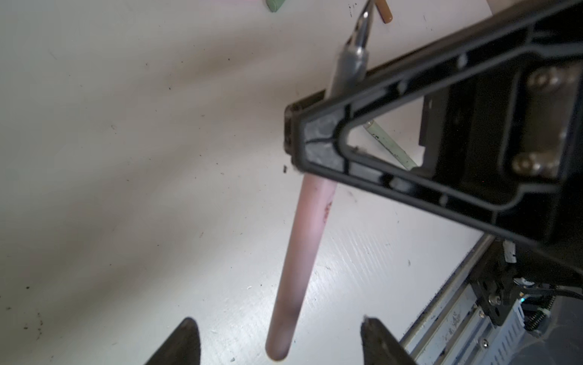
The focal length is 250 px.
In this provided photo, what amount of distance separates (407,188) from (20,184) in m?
0.22

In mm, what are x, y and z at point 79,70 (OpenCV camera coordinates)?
(-152, -75, 177)

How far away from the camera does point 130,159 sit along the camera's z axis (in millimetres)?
181

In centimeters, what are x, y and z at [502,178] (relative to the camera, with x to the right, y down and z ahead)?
(6.3, -0.1, 7.8)

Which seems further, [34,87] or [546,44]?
[34,87]

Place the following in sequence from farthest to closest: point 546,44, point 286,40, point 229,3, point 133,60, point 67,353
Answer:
point 286,40
point 229,3
point 133,60
point 67,353
point 546,44

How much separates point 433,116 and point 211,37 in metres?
0.20

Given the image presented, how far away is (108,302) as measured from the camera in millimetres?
161

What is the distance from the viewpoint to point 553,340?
374 mm

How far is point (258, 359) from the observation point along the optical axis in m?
0.20

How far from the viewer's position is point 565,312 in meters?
0.40

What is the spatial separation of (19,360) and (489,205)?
0.794 ft

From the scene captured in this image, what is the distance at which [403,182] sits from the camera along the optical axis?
0.08 meters

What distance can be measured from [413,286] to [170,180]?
0.873ft

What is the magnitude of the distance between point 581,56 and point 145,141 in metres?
0.22

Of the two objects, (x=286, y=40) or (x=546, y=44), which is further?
(x=286, y=40)

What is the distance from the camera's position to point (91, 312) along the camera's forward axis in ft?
0.51

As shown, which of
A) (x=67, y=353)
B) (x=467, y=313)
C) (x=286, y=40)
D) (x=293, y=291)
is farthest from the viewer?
(x=467, y=313)

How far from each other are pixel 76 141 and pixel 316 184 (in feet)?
0.59

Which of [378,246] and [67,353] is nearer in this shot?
[67,353]

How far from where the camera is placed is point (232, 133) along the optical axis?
0.718 feet

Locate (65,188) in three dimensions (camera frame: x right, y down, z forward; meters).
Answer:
(-0.150, 0.004, 0.161)

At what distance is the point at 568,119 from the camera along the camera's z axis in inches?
2.67
